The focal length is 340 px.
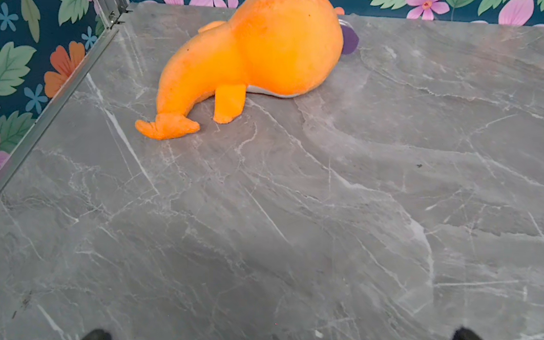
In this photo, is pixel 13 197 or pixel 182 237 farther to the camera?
pixel 13 197

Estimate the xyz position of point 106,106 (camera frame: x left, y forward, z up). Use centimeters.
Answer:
(18.3, 39.0, 6.8)

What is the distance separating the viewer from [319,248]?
0.28m

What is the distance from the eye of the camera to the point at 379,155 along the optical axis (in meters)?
0.33

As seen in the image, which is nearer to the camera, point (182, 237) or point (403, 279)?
point (403, 279)

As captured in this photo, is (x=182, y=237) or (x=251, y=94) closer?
(x=182, y=237)

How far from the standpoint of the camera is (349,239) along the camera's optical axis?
0.924 feet

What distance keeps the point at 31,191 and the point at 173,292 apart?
0.565 feet

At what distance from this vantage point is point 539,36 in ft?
1.38

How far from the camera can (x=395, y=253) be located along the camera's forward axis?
0.27 meters

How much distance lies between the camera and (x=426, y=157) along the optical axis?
32.3 cm

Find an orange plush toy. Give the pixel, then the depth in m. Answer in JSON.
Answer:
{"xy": [253, 56], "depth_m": 0.328}

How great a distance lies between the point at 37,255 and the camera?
0.956ft

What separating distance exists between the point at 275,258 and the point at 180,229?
84mm

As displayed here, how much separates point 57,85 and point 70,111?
106 mm

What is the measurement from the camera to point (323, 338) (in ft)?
0.80

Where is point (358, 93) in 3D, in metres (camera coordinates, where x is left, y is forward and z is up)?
(-0.098, 0.379, 0.080)

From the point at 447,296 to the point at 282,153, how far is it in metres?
0.18
